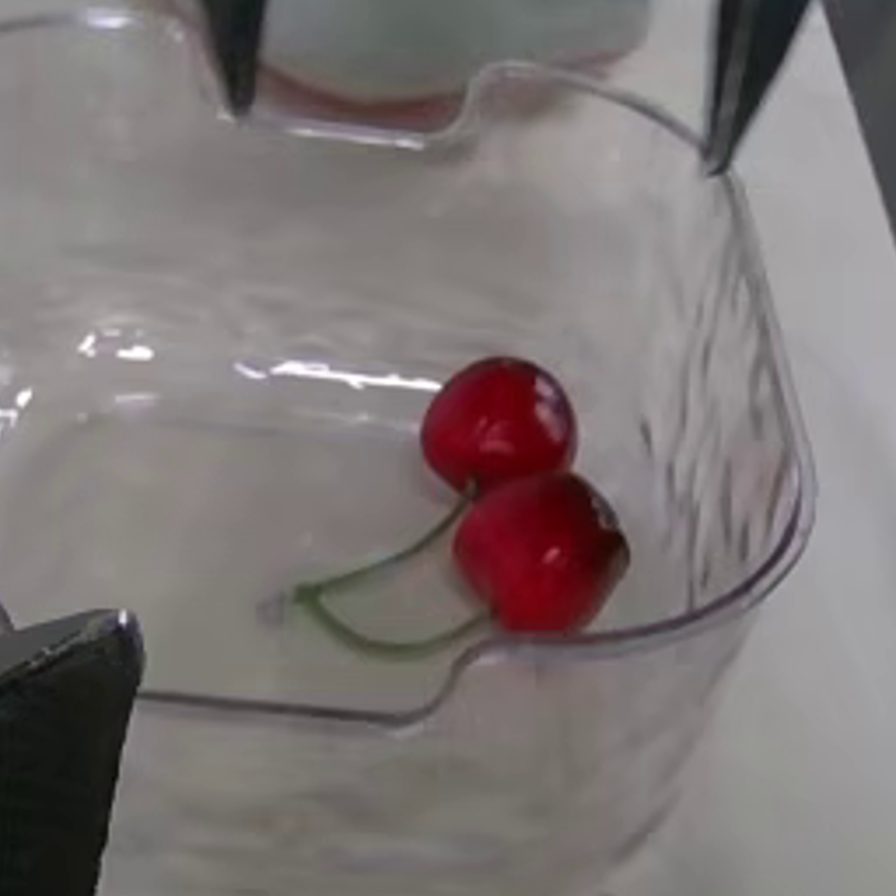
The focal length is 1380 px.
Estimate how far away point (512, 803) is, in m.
0.227
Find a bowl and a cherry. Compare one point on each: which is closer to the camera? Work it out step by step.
Bowl: pixel (71, 341), depth ≈ 30.0 cm
Cherry: pixel (498, 421), depth ≈ 26.9 cm
Compare the depths: 26.9 < 30.0
Closer: cherry
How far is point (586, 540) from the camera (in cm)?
24.8
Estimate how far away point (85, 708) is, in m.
0.090
